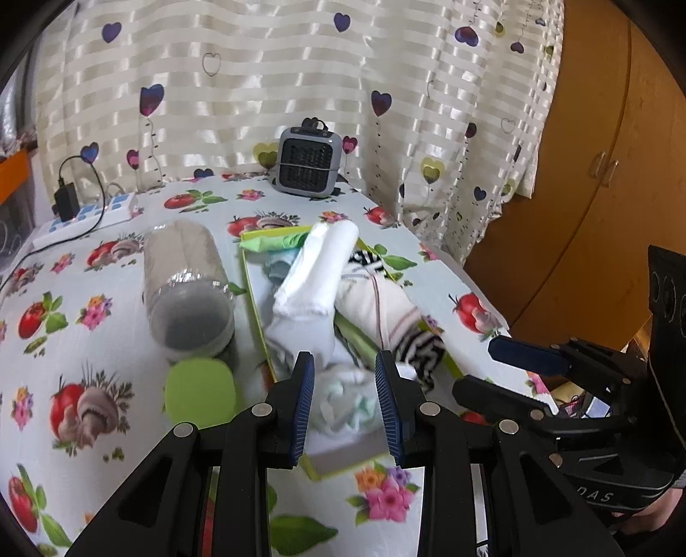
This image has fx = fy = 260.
**i need the depth for the spot at pixel (214, 262)
I need it in cm. Roughly is fine. Just the number.**
24

**depth of the spot at pixel (413, 513)
I need it in cm. Roughly is fine. Just the number.**
14

**What's the z-distance of the spot at pixel (197, 370) from the camera? I need it in cm. Roughly is fine. Just the number.**
14

**depth of the spot at pixel (336, 345)
I need it in cm. Roughly is fine. Just the number.**
25

**How far away does the spot at pixel (300, 229) sit from the point where this was shot? I need it in cm. Roughly is fine. Just the number.**
34

**How far does the spot at pixel (160, 247) lie from the point of view of this shot? I need it in cm. Roughly is fine. Just the number.**
22

